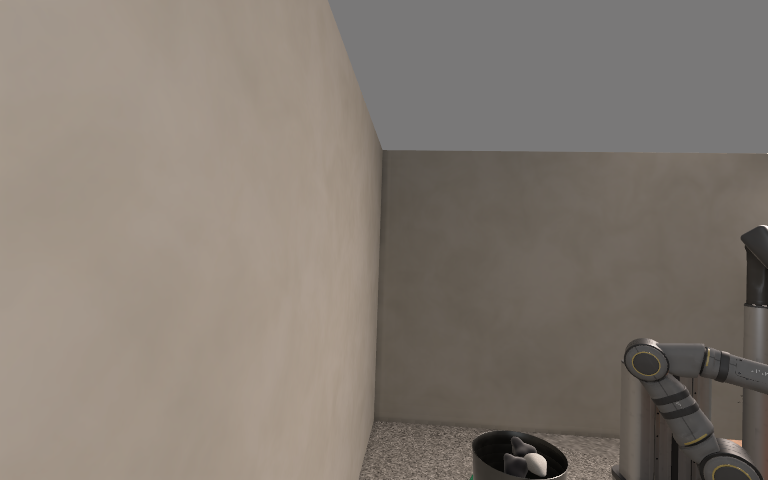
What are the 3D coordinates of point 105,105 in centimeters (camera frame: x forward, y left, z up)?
(42.6, 31.3, 15.1)

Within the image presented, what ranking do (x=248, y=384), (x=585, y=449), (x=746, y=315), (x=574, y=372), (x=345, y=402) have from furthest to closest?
(x=574, y=372), (x=585, y=449), (x=345, y=402), (x=746, y=315), (x=248, y=384)

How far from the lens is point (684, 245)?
3206 millimetres

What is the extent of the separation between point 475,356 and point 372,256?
4.374 ft

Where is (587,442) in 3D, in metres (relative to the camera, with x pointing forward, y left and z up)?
(3.141, -1.687, -1.679)

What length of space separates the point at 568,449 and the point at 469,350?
104.8cm

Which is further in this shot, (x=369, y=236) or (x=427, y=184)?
(x=427, y=184)

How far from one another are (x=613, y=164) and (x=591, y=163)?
182 millimetres

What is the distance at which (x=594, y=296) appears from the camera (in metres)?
3.263

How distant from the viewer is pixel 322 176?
1.375 metres

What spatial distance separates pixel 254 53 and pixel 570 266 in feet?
10.461

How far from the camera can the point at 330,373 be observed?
1.604 meters

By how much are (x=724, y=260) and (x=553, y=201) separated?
4.820ft

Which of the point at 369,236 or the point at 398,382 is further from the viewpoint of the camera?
the point at 398,382

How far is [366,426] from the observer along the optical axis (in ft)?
9.488

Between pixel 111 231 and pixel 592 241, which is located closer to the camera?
pixel 111 231

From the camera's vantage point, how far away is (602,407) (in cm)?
323.7

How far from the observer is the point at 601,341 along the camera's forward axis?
325.0 cm

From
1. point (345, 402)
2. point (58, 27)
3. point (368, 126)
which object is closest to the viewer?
point (58, 27)

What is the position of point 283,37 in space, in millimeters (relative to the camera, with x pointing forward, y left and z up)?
(955, 253, 511)

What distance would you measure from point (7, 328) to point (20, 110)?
0.193 meters

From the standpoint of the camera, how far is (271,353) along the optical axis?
3.084ft

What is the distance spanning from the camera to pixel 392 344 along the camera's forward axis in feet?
11.195
